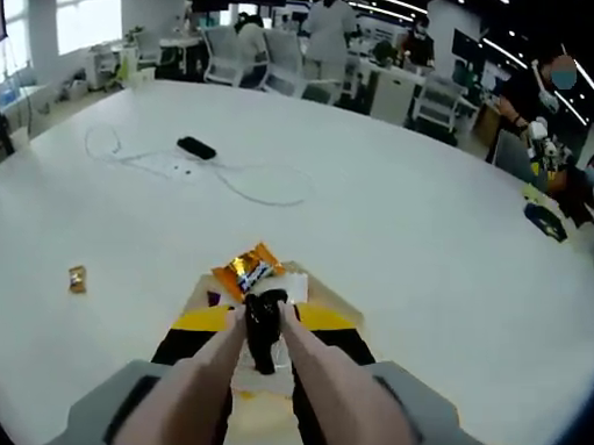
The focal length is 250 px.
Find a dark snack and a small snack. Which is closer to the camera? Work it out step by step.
Dark snack: pixel (263, 313), depth ≈ 11.0 cm
Small snack: pixel (252, 266), depth ≈ 14.5 cm
Comparison: 11.0 < 14.5
Closer: dark snack
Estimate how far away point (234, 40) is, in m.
1.728
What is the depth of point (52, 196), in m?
0.387
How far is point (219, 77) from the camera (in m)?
2.021
